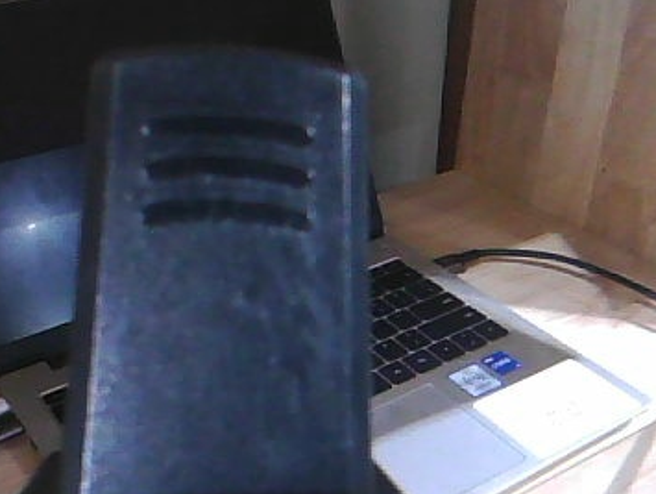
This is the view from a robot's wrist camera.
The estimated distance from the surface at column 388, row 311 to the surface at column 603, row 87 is 237 millimeters.
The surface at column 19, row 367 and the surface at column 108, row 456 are 493 millimeters apart.
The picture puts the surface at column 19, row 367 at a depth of 541 millimeters.
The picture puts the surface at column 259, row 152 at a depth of 92 millimeters.
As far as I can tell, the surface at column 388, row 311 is 614 millimeters from the camera.
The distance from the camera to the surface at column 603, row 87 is 699 millimeters.
